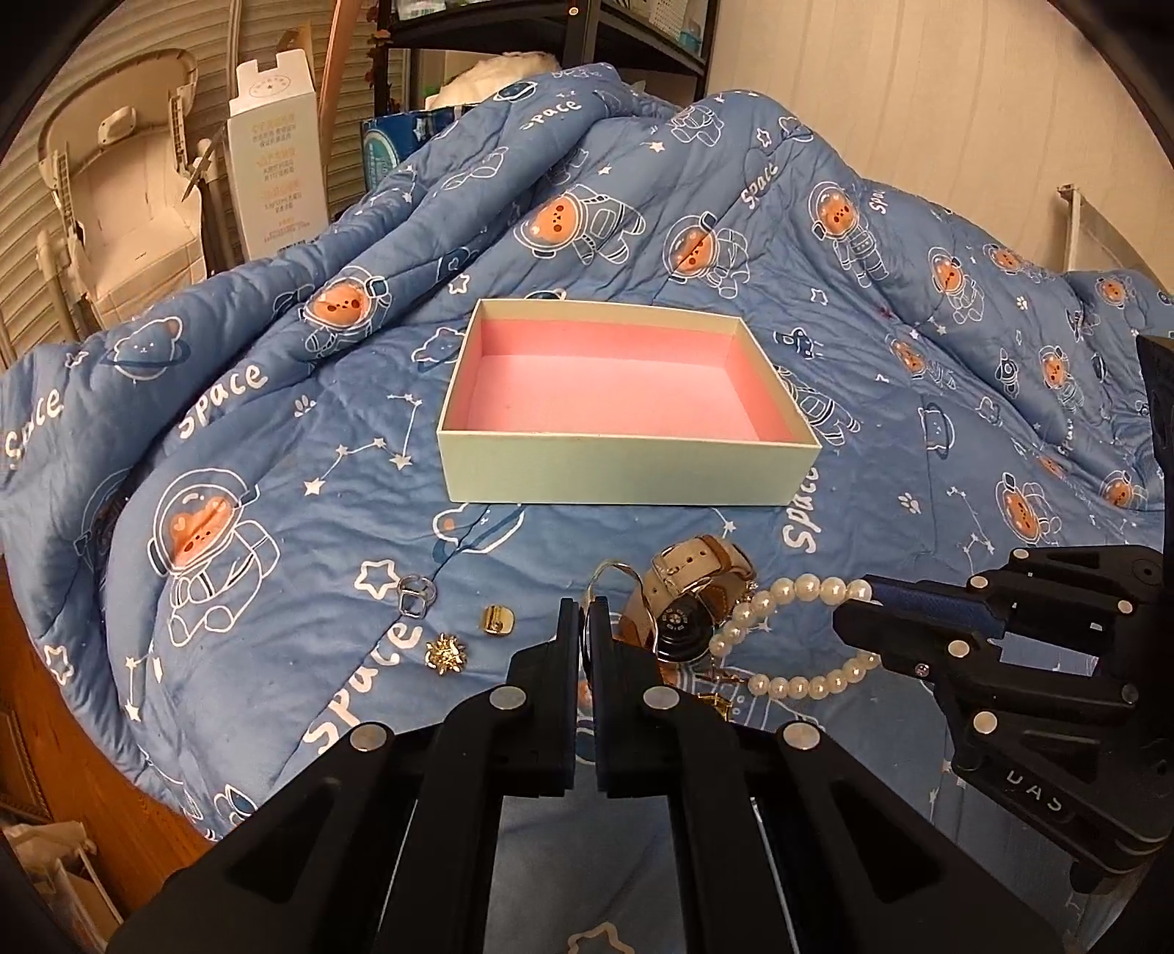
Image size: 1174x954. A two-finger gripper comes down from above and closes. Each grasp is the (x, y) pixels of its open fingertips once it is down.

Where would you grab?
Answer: [[423, 407], [499, 404]]

